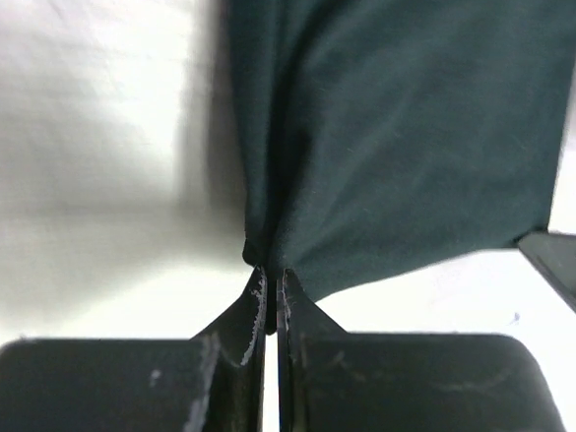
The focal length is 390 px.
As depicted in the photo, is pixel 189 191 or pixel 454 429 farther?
pixel 189 191

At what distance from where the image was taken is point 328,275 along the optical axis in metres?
0.192

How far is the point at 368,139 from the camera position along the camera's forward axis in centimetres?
18.2

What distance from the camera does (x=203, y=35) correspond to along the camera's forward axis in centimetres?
12.4

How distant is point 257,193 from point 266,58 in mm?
48

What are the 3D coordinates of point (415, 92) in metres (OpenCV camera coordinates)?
(0.064, -0.062, 0.197)

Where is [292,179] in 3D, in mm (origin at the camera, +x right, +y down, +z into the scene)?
(2, -14, 155)

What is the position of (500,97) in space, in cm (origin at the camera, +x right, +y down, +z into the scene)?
(13.4, -7.5, 24.5)

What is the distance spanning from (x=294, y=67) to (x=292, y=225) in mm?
61

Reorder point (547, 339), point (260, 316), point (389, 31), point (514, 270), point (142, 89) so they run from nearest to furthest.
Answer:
point (260, 316), point (142, 89), point (389, 31), point (514, 270), point (547, 339)

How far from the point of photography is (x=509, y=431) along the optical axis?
2.9 centimetres

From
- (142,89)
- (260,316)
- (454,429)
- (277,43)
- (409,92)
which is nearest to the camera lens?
(454,429)

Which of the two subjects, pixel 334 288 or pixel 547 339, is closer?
pixel 334 288

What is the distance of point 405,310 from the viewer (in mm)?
326

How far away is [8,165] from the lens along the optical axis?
10.2 cm

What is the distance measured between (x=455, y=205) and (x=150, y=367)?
24.1cm

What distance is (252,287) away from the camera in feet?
0.375

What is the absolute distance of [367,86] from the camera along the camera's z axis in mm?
171

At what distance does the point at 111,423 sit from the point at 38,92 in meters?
0.101

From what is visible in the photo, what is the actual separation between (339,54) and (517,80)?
163mm

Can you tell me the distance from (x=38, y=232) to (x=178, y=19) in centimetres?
7.7

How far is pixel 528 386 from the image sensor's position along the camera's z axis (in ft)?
0.104

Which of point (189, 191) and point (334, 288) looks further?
point (334, 288)
